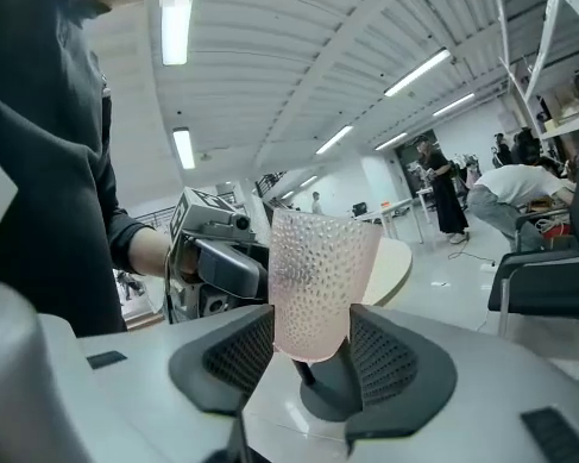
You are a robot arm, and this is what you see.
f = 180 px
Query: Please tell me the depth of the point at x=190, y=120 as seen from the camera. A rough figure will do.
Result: Roughly 247 centimeters
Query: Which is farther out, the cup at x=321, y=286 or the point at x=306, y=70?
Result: The point at x=306, y=70
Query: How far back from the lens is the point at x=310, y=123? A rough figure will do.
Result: Roughly 377 centimeters
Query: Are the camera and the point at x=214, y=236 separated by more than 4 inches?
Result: Yes
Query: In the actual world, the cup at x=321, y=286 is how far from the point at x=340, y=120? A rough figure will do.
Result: Roughly 495 centimeters
